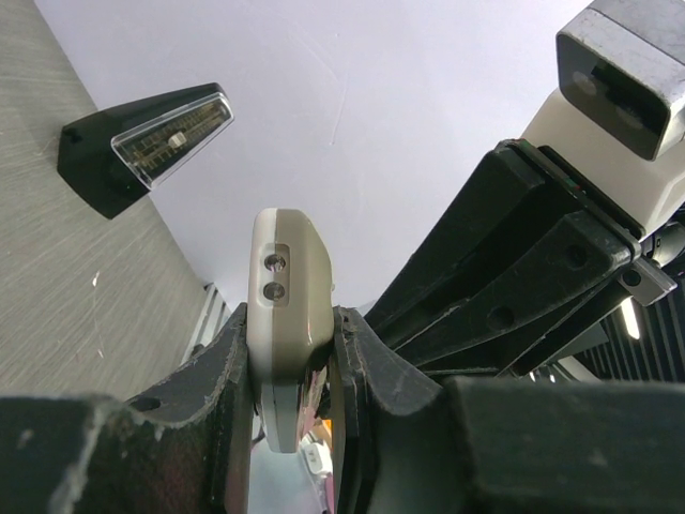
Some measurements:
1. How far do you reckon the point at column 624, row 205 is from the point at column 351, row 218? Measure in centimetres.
Looks like 66.8 centimetres.
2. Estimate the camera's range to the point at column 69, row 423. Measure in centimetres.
3.2 centimetres from the camera.
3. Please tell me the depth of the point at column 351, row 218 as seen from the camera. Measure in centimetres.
About 82.8 centimetres.
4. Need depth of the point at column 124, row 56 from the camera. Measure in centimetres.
Looks like 69.0 centimetres.
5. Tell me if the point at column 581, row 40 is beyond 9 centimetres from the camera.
Yes.
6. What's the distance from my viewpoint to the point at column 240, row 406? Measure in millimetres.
The camera is 93 millimetres from the point at column 240, row 406.
